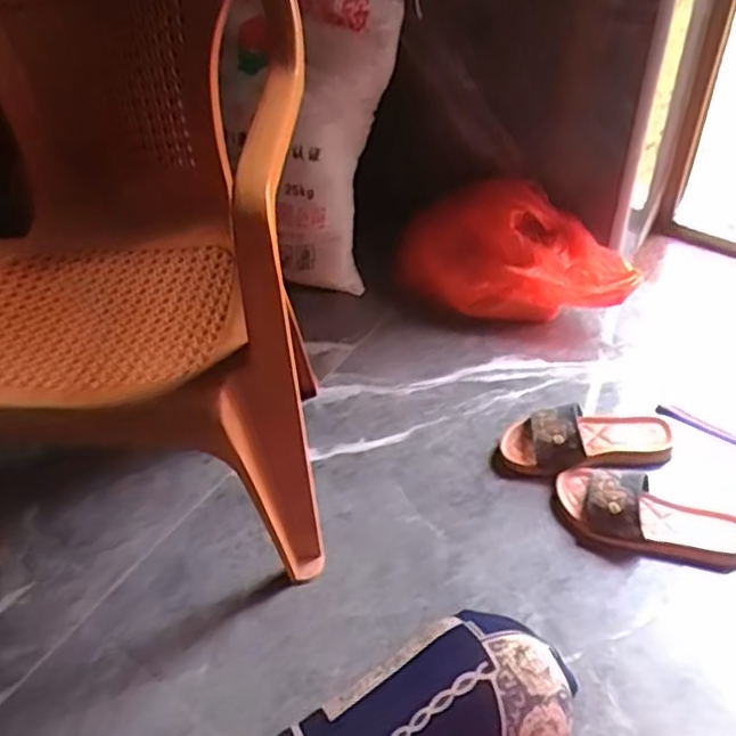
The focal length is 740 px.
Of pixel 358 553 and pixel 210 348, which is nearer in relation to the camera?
pixel 210 348

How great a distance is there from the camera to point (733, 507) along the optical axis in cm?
90.9

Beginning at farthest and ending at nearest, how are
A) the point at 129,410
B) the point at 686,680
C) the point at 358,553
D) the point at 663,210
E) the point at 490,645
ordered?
the point at 663,210 > the point at 358,553 > the point at 686,680 > the point at 129,410 > the point at 490,645

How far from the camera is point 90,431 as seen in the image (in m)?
0.705

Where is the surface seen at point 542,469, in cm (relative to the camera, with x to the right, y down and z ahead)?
(22.4, 13.1, 94.9)

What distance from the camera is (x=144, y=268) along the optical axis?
33.81 inches

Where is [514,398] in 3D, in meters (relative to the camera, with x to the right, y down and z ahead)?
(0.209, 0.043, 1.058)

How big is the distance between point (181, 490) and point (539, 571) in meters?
0.480

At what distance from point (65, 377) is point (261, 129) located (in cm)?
32.6

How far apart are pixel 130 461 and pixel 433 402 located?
0.431 m

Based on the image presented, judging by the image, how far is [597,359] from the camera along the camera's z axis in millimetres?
1128

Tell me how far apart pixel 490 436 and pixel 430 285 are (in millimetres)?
297

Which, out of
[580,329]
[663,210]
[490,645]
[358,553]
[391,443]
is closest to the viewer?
[490,645]

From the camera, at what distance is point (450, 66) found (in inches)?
43.75

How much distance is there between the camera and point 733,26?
3.514 ft

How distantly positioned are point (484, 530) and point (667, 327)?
495mm

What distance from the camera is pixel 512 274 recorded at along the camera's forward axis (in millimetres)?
1138

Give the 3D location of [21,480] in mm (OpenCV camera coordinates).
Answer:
(-508, 164, 1086)

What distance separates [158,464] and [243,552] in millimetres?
186

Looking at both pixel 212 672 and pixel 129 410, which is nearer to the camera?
pixel 129 410

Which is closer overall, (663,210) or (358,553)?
(358,553)

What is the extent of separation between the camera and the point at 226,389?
2.219ft

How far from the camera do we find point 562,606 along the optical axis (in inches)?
33.27
